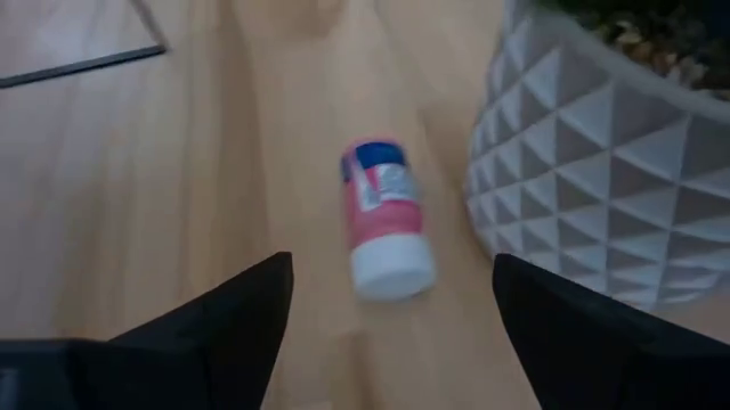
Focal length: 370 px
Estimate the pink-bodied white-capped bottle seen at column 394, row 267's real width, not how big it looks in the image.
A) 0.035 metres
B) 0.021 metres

A) 0.035 metres

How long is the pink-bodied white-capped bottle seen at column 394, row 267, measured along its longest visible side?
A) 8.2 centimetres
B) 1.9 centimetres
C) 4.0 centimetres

A) 8.2 centimetres

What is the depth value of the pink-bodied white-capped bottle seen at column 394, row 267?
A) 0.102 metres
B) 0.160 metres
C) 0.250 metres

B) 0.160 metres

